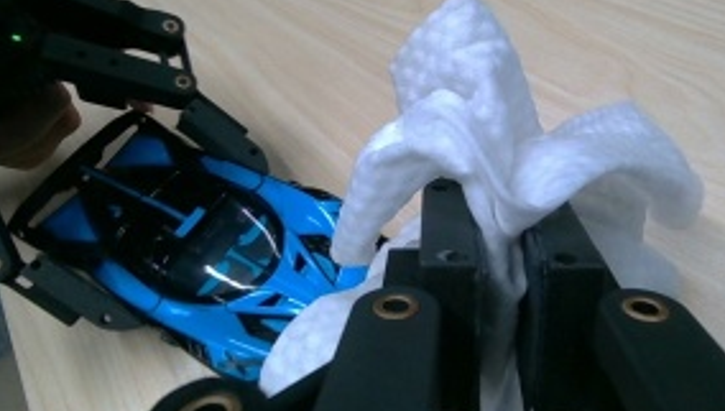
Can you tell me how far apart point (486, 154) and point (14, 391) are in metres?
0.370

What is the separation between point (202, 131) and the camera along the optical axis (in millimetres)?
210

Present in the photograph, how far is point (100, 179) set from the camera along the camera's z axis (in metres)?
0.214

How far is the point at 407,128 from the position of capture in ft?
0.307

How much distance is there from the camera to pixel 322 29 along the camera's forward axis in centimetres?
31.2

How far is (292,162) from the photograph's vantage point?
9.82 inches

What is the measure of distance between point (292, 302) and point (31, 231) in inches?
3.92

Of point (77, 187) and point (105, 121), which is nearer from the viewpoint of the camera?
point (77, 187)

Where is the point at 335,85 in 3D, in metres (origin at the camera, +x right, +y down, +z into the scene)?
(-0.013, -0.059, 0.275)

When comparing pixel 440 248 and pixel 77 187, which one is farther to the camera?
pixel 77 187

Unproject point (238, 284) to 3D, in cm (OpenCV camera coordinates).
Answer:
(-3.8, 2.5, 18.3)

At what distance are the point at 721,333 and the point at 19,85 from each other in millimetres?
233

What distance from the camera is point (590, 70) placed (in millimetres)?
223

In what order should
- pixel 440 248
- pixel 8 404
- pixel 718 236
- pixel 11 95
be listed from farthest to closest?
pixel 8 404 > pixel 11 95 > pixel 718 236 > pixel 440 248

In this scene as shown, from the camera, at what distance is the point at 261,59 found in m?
0.312

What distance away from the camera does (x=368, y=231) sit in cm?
11.2

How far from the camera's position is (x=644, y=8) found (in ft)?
0.775

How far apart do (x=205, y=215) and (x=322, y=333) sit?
0.124m

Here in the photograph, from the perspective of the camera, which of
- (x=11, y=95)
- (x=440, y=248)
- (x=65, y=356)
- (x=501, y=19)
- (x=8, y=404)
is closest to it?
(x=440, y=248)

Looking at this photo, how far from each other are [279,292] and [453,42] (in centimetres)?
10.6

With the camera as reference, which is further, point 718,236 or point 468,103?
point 718,236

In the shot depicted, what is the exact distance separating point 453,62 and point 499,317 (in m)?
0.045

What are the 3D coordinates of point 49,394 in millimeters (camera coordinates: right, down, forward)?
(-109, 66, 213)
